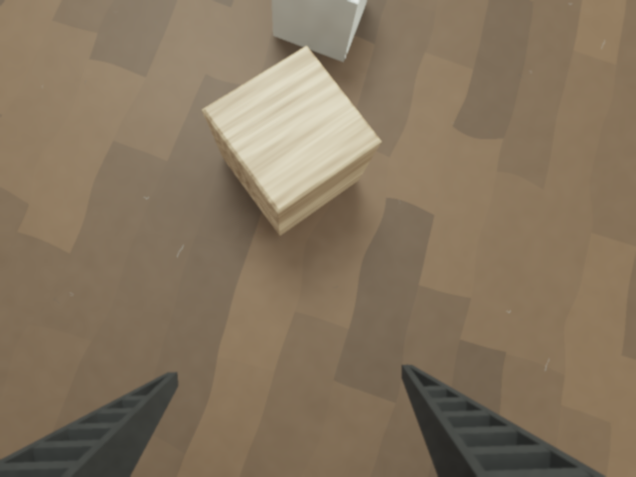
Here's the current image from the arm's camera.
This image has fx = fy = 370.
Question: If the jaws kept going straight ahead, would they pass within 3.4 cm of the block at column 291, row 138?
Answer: No.

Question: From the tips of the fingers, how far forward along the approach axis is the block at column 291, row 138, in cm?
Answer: 3.9 cm.

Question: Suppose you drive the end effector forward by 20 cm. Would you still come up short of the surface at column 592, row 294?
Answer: No.

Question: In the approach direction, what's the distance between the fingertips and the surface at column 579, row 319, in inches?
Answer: 3.1 in.

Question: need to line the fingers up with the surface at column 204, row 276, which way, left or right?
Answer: Left.

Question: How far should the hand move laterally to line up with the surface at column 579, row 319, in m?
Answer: Right 0.159 m.

